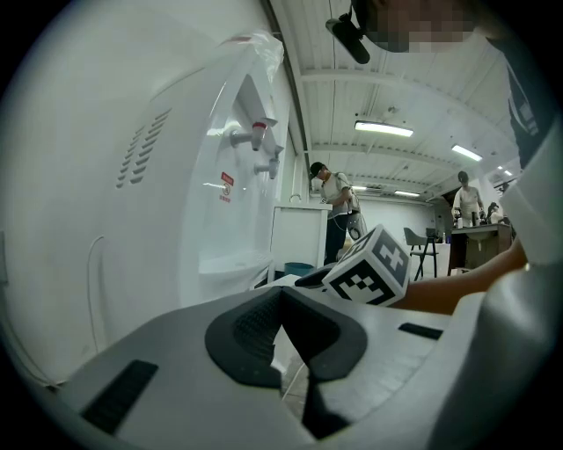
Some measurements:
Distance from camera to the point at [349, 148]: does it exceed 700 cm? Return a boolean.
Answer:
false
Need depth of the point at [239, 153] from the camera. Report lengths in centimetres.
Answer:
23 cm
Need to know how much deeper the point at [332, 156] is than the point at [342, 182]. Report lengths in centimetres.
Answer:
200 cm
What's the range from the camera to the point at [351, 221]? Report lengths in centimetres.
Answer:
164 cm
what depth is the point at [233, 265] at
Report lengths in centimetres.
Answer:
17 cm
